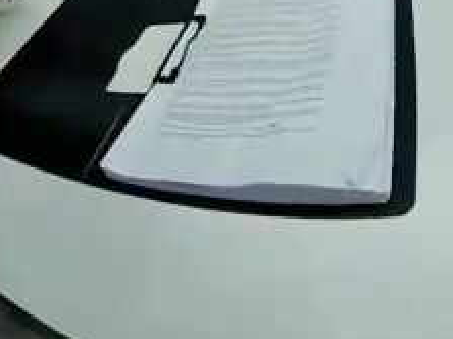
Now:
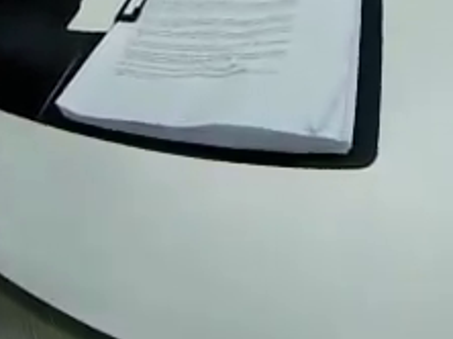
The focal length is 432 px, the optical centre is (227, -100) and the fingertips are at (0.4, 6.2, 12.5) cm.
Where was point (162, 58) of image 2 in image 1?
[202, 118]
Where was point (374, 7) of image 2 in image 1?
[407, 56]
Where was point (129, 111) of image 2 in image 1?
[173, 171]
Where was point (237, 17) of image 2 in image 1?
[274, 75]
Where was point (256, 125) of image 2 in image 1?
[297, 181]
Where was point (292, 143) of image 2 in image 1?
[333, 197]
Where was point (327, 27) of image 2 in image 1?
[362, 81]
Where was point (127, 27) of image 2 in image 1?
[166, 88]
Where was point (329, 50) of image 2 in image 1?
[365, 103]
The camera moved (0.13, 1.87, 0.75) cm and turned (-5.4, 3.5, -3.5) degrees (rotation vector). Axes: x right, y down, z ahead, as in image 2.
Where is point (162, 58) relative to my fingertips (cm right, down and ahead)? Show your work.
Same point in image 1: (202, 118)
Lens distortion: too large to triangulate
Depth ≈ 31.2 cm
Right of the camera ≈ -5.0 cm
Down from the camera ≈ 12.0 cm
From the fingertips = (right, down, depth) − fingertips = (-5.0, 12.0, 31.2) − (0.4, 6.2, 12.5) = (-5.4, 5.8, 18.7) cm
If I closed now, would that point be between the fingertips? no
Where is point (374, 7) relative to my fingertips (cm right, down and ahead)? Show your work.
Same point in image 1: (407, 56)
Lens distortion: too large to triangulate
Depth ≈ 31.2 cm
Right of the camera ≈ 11.3 cm
Down from the camera ≈ 8.2 cm
From the fingertips = (right, down, depth) − fingertips = (11.3, 8.2, 31.2) − (0.4, 6.2, 12.5) = (10.9, 2.0, 18.7) cm
If I closed now, would that point be between the fingertips? no
